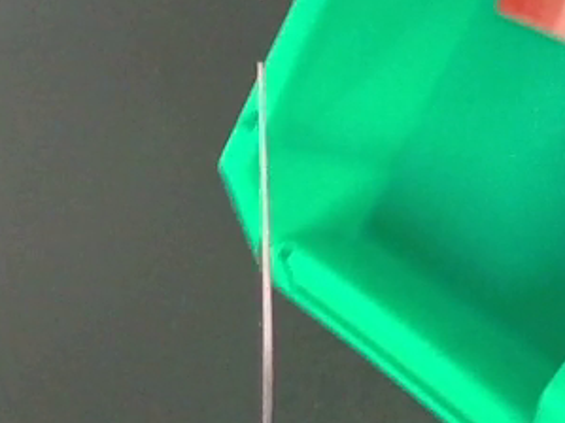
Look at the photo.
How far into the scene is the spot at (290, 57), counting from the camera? 20.6 centimetres
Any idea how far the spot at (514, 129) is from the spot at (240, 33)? 13.0 centimetres
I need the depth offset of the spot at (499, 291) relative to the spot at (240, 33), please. -7.8 centimetres
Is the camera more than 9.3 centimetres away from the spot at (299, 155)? Yes
